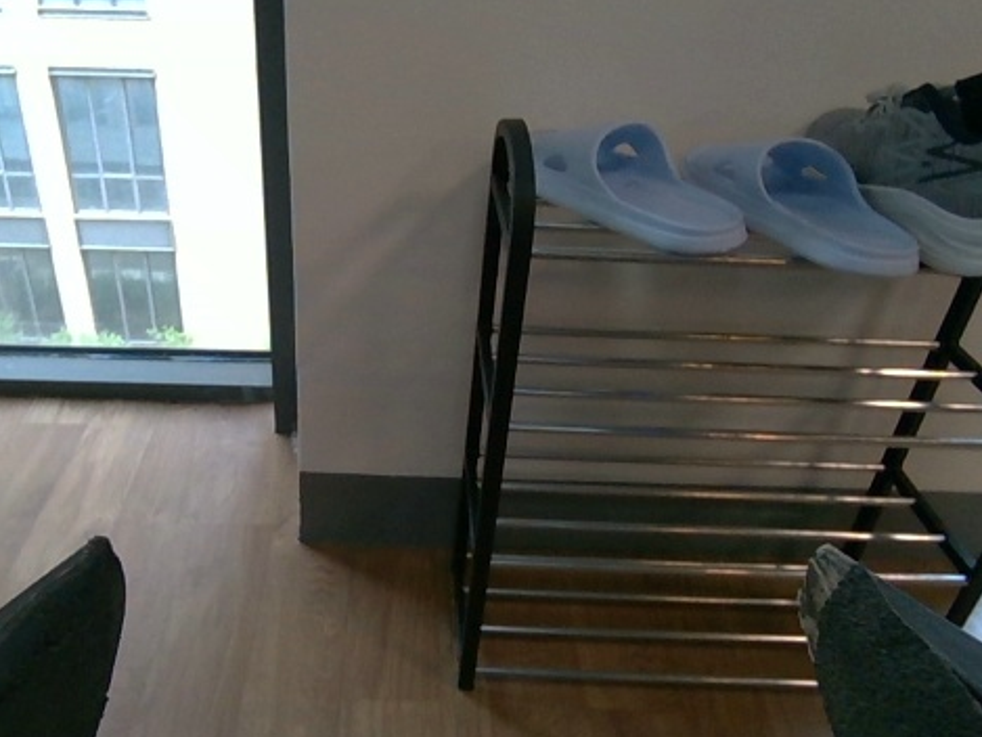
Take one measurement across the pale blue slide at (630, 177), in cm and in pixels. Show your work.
Actual size ≈ 17.5 cm
Opposite edges: (532, 136), (744, 225)
Size in the image = √((744 - 532)² + (225 - 136)²) = 230 px
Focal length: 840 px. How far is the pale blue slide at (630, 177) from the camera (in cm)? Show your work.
Distance from the camera = focal length × actual size / size in the image = 840 × 17.5 / 230 = 63.9 cm
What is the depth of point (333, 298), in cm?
87.2
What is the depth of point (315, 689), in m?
0.84
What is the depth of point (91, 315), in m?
1.47
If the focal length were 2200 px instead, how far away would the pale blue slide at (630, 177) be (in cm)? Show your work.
Distance from the camera = focal length × actual size / size in the image = 2200 × 17.5 / 230 = 167.4 cm
